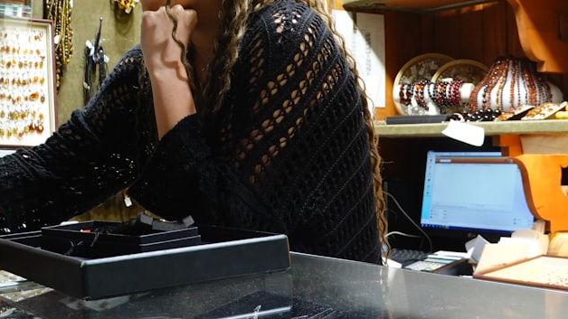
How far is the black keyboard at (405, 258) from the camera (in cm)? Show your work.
Edges: (388, 255), (425, 258)
Actual size: about 11.0 cm
Apparent size = sqrt((425 - 388)^2 + (258 - 255)^2) = 37 px
Focal length: about 840 px
Distance = focal length * actual size / apparent size = 840 * 11.0 / 37 = 249.7 cm
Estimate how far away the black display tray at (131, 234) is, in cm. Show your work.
Edges: (41, 245), (197, 228)
Actual size: about 12.6 cm
Apparent size = sqrt((197 - 41)^2 + (245 - 228)^2) = 157 px
Distance = focal length * actual size / apparent size = 840 * 12.6 / 157 = 67.4 cm
